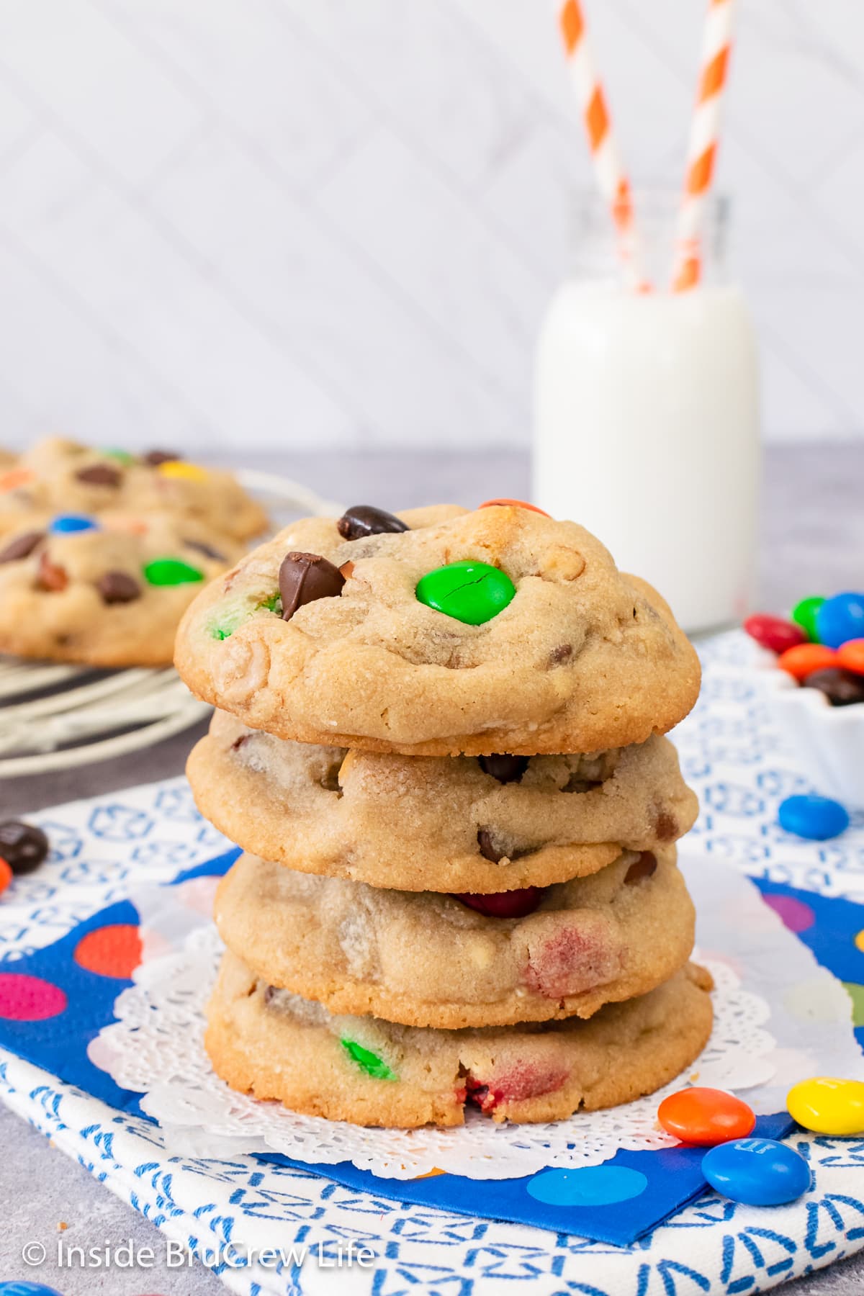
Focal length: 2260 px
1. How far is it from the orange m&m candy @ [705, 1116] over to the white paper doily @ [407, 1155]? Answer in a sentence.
My estimate is 4 centimeters.
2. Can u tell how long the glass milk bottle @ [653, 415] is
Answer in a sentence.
I make the glass milk bottle @ [653, 415] about 11 centimeters.
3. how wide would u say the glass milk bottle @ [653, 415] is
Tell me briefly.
Close to 5 centimeters.
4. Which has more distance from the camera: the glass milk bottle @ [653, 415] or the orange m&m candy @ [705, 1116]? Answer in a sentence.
It's the glass milk bottle.
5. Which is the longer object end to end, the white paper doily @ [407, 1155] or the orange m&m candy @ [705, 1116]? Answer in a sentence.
The white paper doily is the larger one.
